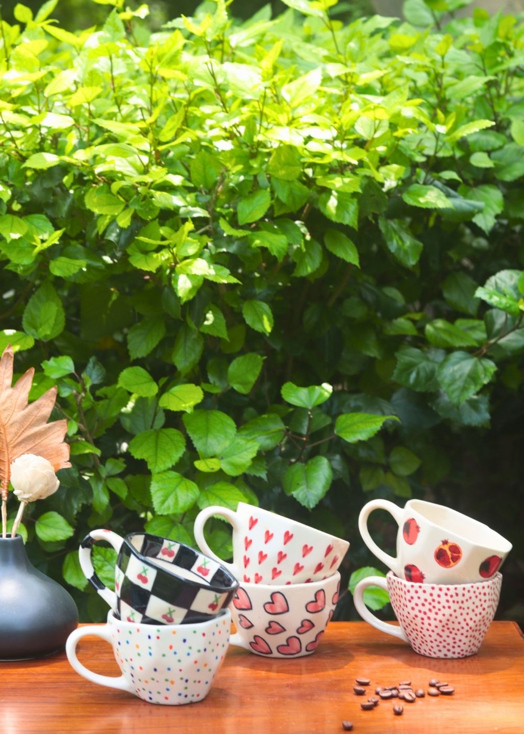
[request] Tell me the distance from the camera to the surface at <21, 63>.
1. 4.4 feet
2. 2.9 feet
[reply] 1. 4.4 feet
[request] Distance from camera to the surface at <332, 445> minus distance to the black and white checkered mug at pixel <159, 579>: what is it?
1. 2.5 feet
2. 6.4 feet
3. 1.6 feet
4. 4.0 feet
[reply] 3. 1.6 feet
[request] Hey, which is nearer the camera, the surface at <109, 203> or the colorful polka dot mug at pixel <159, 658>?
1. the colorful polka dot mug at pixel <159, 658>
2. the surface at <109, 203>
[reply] 1. the colorful polka dot mug at pixel <159, 658>
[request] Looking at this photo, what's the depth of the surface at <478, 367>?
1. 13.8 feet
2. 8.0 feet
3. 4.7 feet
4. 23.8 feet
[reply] 3. 4.7 feet
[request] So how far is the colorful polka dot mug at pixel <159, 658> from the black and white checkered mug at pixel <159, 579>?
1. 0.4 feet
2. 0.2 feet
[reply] 2. 0.2 feet
